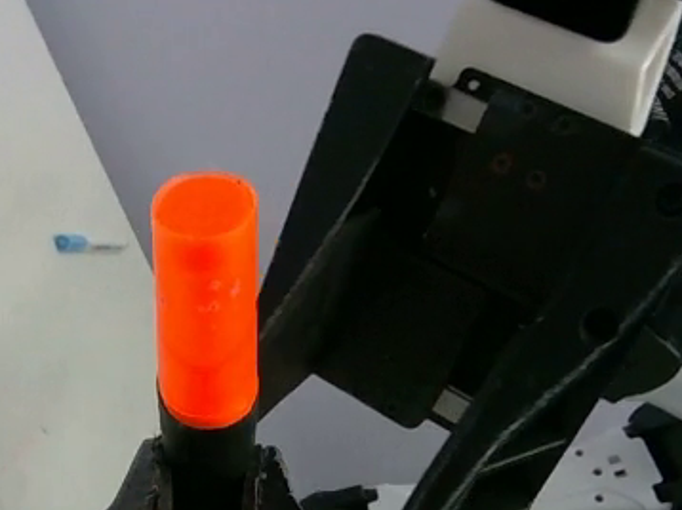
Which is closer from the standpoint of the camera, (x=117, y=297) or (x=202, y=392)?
(x=202, y=392)

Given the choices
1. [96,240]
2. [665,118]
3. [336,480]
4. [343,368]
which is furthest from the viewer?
[336,480]

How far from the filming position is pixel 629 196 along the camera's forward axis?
7.03 inches

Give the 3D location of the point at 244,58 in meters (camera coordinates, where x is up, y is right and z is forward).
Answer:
(0.182, -0.091, 0.705)

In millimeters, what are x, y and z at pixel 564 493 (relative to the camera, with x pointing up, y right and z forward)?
(-160, 149, 497)

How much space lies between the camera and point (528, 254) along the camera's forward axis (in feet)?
0.639

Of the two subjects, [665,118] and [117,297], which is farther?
[117,297]

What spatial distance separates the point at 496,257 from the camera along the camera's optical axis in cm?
19.8

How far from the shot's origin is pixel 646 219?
6.94 inches

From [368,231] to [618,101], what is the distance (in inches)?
2.67

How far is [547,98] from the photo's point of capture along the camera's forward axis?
193mm

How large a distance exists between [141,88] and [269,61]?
123 millimetres

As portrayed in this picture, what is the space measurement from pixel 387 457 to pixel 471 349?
704 millimetres

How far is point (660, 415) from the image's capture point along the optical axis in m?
0.502

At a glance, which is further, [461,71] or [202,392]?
[461,71]

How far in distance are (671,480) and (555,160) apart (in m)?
0.380

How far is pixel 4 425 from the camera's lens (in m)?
0.382

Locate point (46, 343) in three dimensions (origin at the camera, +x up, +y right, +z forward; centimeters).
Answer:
(-5.6, -18.9, 46.0)

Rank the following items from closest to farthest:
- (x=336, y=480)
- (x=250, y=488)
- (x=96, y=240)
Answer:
(x=250, y=488) → (x=96, y=240) → (x=336, y=480)

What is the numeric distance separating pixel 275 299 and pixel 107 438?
37.3 centimetres

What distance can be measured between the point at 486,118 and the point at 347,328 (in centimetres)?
7.0

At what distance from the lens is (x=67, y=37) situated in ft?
2.251

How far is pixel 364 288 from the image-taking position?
21.6 cm
